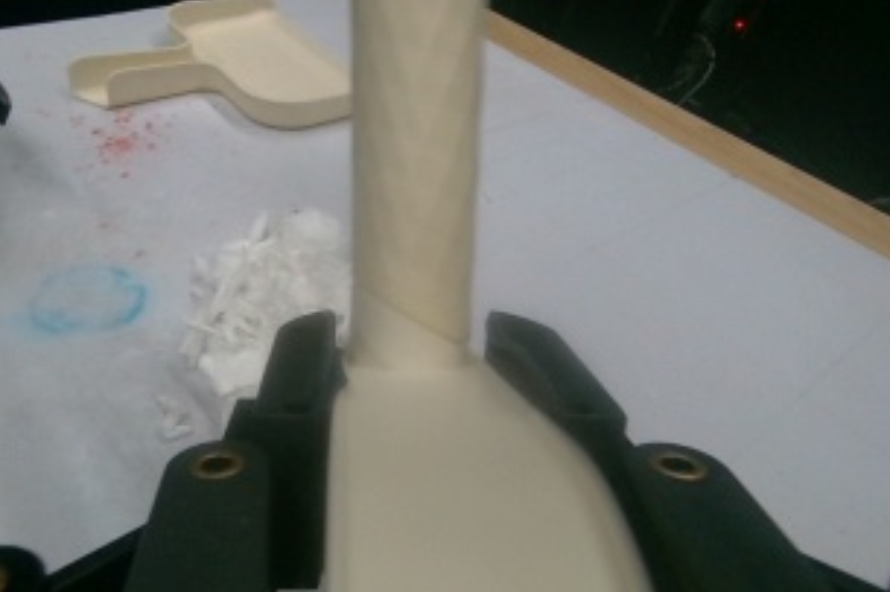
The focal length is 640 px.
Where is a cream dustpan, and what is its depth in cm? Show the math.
Position in the image: (243, 56)
Edge pixels: (74, 62), (337, 62)
Span in the image = 337 − 74 = 263 px
Actual span ≈ 17.8 cm
Depth = focal length × actual span / span in the image = 640 × 17.8 / 263 = 43.3 cm
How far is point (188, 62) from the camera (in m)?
0.40
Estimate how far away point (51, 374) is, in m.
0.25
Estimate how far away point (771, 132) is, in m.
1.68
